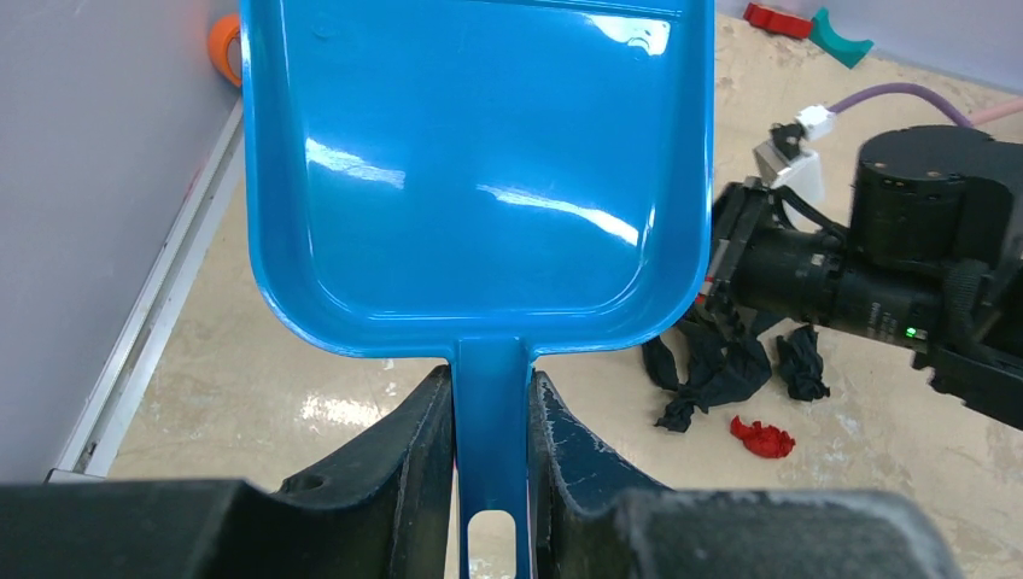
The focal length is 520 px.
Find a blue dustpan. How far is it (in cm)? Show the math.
Position in the image: (478, 133)
Edges: (261, 288), (696, 288)
Span in the image = 696 - 261 = 435 px
Actual span: about 10.9 cm
Distance = focal length * actual span / span in the image = 520 * 10.9 / 435 = 13.0 cm
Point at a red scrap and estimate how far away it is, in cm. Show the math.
Position in the image: (769, 440)
Edges: (730, 429), (792, 449)
Span in the image = sqrt((792 - 730)^2 + (449 - 429)^2) = 65 px
Actual span: about 5.4 cm
Distance = focal length * actual span / span in the image = 520 * 5.4 / 65 = 43.2 cm
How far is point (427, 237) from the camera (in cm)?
14.4
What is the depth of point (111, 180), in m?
0.381
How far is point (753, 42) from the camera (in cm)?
60.4
